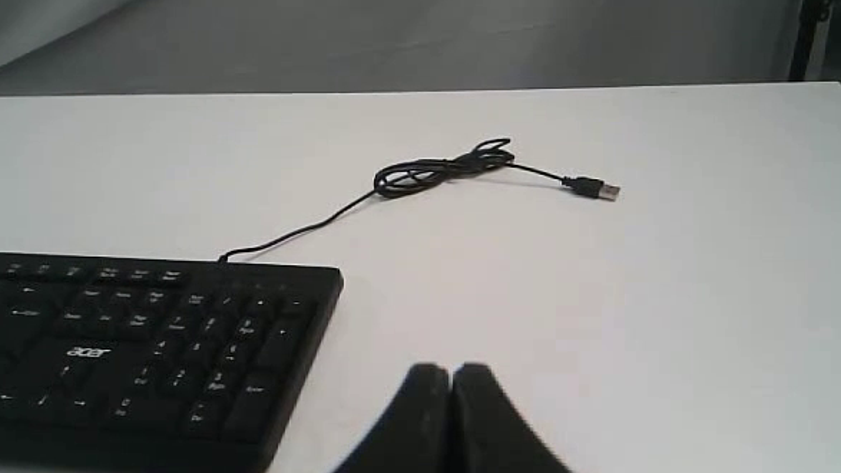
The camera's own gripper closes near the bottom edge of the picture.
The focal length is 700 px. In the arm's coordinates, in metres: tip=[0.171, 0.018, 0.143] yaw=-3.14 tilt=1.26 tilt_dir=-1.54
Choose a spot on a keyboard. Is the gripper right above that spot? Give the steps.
Keyboard: pixel (143, 367)
Going straight down, the gripper lands: below the picture
Error right in the picture ≈ -0.145 m
Error up in the picture ≈ 0.151 m
Picture right, in the arm's axes = (cos(yaw), sin(yaw)) = (cos(-3.14), sin(-3.14)) = (-1.000, -0.002)
Picture up, in the arm's axes = (-sin(yaw), cos(yaw)) = (0.002, -1.000)
Move = error right * picture right + error up * picture up = -0.145 * (-1.000, -0.002) + 0.151 * (0.002, -1.000) = (0.145, -0.151) m
Target = tip + move = (0.171, 0.018) + (0.145, -0.151) = (0.316, -0.133) m
Distance to move = sqrt(0.145^2 + (-0.151)^2) = 0.209 m
Lined up (within 0.02 m)? 0.209 >= 0.02, so no
